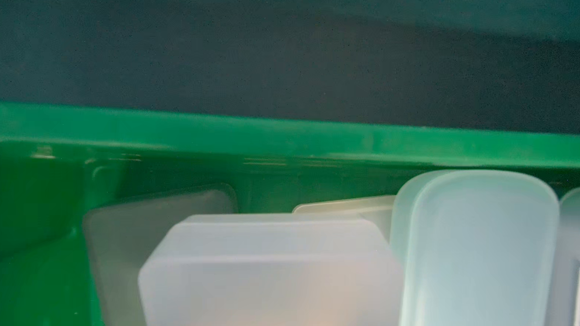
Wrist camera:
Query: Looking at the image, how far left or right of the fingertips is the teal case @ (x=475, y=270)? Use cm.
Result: 8.9 cm to the right
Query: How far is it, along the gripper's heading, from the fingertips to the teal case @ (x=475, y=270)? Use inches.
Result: 0.8 in
